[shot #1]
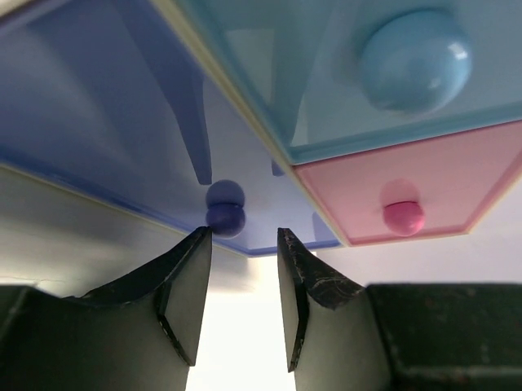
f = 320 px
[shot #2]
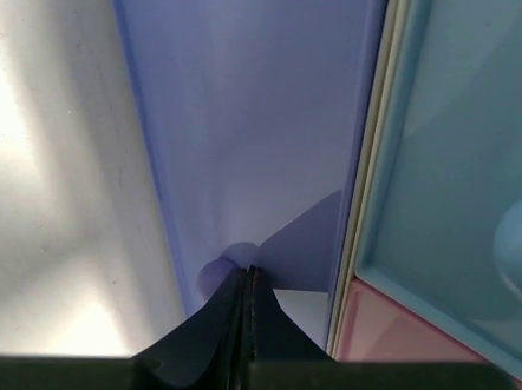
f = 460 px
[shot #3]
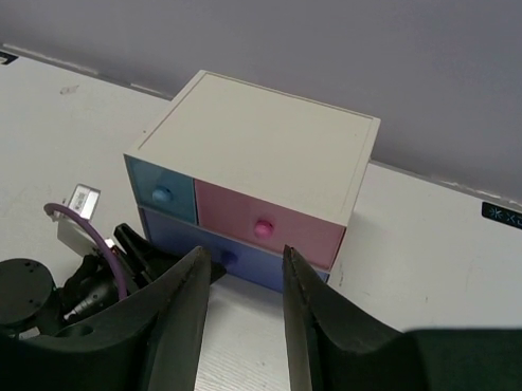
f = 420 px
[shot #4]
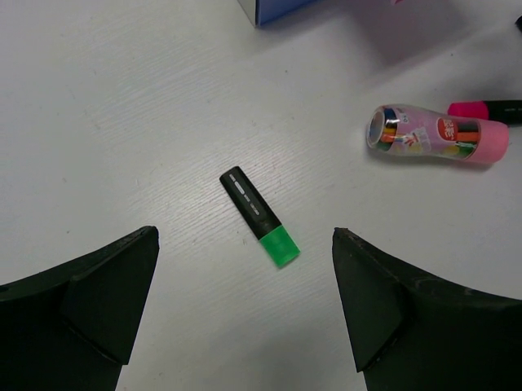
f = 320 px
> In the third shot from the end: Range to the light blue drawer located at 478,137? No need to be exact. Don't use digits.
Eight centimetres
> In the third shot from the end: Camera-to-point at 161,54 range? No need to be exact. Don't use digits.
Twelve centimetres
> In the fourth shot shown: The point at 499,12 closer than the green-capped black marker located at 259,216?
Nope
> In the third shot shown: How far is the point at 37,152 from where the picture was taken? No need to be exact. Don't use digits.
Sixty-four centimetres
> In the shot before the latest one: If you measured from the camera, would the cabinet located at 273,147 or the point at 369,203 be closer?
The cabinet located at 273,147
